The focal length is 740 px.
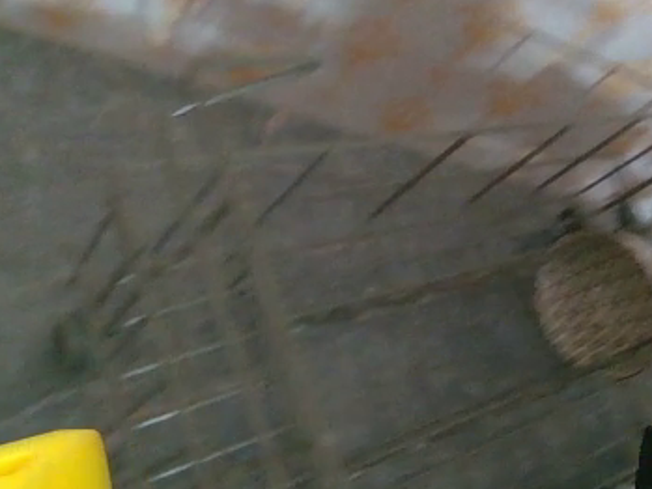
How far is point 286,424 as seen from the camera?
1.633ft

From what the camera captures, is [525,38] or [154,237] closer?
[154,237]

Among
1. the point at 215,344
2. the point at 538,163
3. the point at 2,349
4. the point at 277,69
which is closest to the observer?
the point at 2,349

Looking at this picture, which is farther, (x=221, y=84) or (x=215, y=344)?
(x=221, y=84)

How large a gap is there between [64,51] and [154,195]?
0.421 feet

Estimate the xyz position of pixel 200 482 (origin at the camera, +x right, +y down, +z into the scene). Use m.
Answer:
(-0.075, 0.142, 0.456)

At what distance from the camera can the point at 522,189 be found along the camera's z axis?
0.72 m

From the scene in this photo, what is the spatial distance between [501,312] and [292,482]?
0.25 meters

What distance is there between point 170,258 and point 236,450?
0.440 ft

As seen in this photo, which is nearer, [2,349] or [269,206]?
[2,349]

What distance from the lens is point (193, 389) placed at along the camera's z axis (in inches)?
18.86

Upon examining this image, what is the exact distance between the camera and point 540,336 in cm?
64.5

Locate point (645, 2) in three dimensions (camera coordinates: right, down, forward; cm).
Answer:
(23.6, -17.8, 51.9)

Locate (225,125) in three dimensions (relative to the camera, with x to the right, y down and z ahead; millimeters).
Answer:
(-79, -94, 579)

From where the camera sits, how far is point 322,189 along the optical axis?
599 mm

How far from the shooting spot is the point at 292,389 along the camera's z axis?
509 mm

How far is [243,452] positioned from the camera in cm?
47.7

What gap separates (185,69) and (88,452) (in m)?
0.51

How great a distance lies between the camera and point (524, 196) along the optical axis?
2.350 ft

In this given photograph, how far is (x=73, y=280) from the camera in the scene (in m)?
0.47

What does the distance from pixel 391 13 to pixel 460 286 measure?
23.6cm

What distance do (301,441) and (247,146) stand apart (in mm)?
228

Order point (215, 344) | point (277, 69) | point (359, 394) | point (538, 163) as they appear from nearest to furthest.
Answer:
point (215, 344) → point (359, 394) → point (277, 69) → point (538, 163)
